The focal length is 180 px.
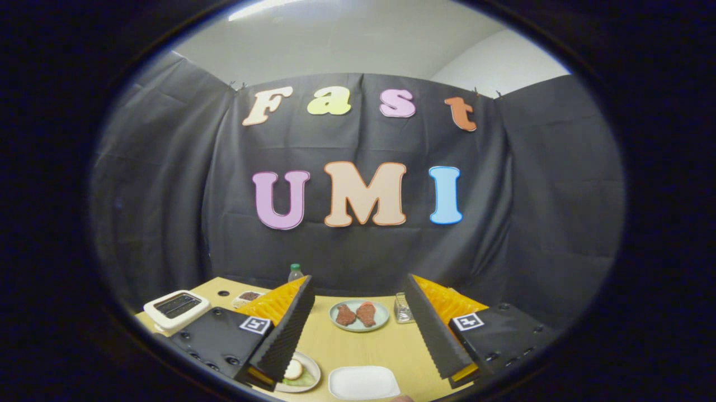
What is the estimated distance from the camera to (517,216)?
2.227 ft

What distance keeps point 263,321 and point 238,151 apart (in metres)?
1.005

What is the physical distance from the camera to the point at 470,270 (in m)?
0.776

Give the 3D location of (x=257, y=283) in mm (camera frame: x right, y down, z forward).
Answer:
(-543, 444, 743)

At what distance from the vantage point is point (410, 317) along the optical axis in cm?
48.6

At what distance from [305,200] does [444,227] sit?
64.4 cm

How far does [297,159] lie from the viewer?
0.762 m

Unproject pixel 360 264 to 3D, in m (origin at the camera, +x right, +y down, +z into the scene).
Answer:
(-0.013, 0.285, 0.775)

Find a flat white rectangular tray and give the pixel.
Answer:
(363,383)

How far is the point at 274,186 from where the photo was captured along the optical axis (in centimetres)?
76.4

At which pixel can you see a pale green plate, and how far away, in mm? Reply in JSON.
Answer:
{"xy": [381, 313], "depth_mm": 532}

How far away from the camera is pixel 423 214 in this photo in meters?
0.781

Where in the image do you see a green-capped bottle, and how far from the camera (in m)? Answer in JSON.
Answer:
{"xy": [296, 273], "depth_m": 0.517}

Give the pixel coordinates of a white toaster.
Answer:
(177,307)

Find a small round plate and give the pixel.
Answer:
(314, 365)

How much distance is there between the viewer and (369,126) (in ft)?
2.506

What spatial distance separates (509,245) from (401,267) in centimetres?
59.9

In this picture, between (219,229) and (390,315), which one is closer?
(390,315)

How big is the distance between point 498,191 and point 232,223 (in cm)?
134.7

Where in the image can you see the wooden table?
(358, 345)

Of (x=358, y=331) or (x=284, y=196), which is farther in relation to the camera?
(x=284, y=196)

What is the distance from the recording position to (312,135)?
76.1 centimetres

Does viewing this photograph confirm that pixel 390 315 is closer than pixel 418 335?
No
